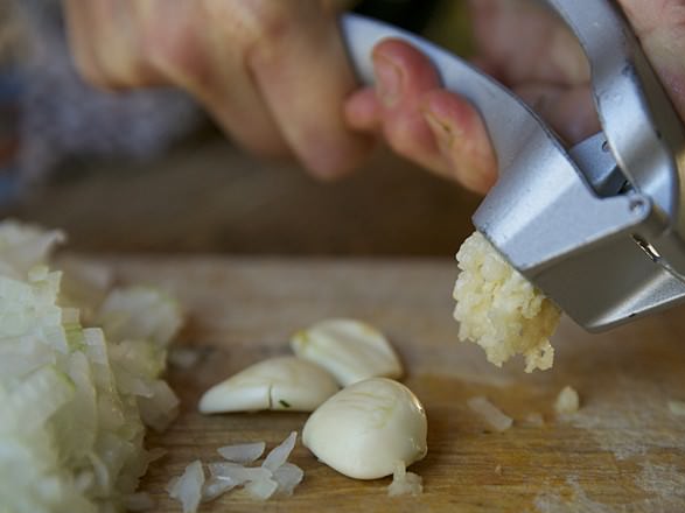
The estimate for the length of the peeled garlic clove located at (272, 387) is 28 millimetres.
